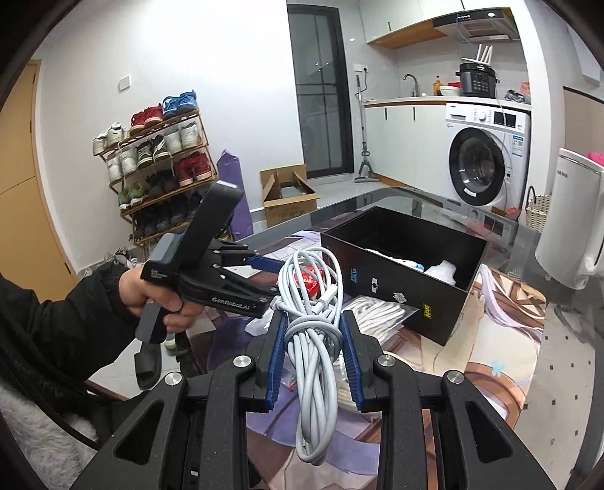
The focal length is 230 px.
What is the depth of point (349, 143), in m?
2.272
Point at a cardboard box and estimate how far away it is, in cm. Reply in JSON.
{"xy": [288, 196], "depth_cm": 136.8}
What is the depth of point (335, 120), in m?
2.109
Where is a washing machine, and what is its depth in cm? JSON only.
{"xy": [487, 140], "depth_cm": 85.9}
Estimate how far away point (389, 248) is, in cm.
34.4
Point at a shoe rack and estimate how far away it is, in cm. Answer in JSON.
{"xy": [147, 133], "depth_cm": 99.7}
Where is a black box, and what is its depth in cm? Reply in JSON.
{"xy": [399, 235], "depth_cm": 32.1}
